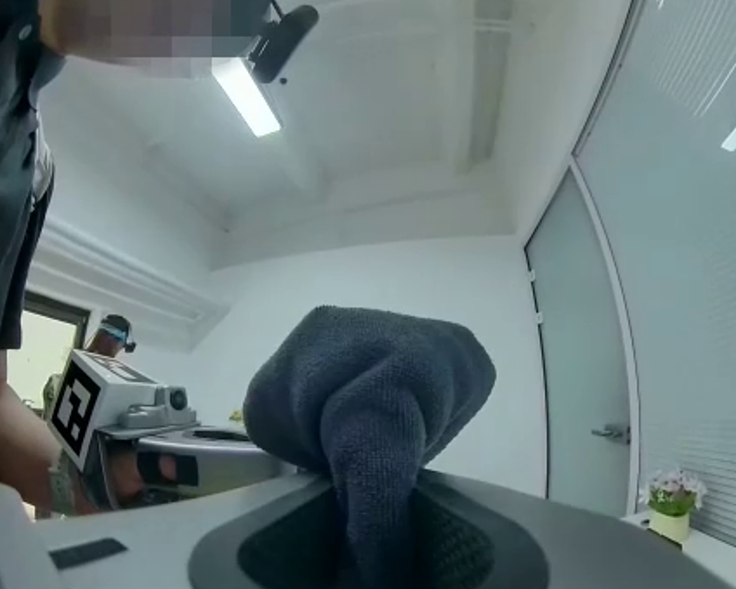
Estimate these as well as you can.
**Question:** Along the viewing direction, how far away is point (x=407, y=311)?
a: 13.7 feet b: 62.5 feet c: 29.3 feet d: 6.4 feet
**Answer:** d

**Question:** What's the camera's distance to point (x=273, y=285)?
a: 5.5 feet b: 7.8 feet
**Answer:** b

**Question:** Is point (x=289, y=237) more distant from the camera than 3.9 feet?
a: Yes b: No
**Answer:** a

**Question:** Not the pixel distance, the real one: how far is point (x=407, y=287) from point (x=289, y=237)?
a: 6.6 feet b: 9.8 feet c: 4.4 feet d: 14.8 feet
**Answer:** c

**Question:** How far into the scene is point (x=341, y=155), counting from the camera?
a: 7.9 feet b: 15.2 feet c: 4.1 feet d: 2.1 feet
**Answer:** a

